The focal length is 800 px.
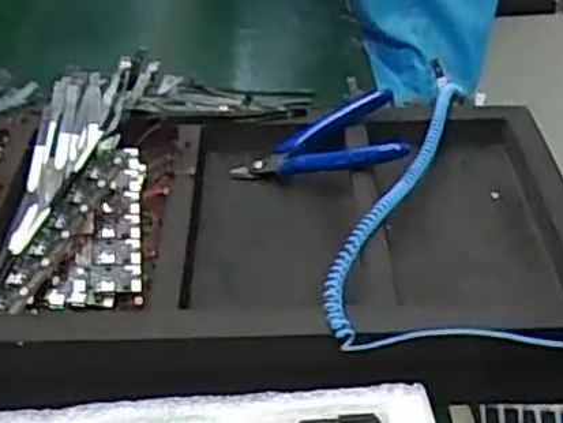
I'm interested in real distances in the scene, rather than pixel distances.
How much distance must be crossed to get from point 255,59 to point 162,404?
470 millimetres

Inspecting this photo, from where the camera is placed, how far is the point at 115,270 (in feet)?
1.508

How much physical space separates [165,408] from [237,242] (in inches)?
5.77

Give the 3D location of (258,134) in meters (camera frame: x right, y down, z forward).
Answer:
(-0.016, -0.053, 0.554)

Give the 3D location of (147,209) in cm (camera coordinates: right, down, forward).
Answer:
(-8.5, -0.1, 51.3)

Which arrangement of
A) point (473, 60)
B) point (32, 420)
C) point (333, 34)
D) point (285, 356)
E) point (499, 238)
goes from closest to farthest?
point (32, 420) < point (285, 356) < point (499, 238) < point (333, 34) < point (473, 60)

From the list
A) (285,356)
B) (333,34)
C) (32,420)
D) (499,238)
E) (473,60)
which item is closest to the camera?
(32,420)

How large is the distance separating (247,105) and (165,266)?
277 millimetres

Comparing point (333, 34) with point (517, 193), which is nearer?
point (517, 193)

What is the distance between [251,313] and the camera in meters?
0.420

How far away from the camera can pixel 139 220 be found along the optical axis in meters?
0.498

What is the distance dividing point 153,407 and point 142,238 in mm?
141

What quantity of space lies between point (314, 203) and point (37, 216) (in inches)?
6.78

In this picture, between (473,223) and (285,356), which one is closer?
(285,356)

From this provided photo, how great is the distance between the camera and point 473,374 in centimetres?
43.6

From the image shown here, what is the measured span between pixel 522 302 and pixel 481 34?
30.91 inches

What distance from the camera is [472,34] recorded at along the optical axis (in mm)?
1125

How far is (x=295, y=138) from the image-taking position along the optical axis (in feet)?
1.804

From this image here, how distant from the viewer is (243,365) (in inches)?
16.53

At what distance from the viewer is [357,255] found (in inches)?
17.55

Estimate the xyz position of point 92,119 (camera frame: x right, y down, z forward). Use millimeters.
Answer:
(-132, -64, 563)

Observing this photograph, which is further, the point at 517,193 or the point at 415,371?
the point at 517,193

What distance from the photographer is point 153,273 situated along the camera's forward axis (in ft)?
1.529
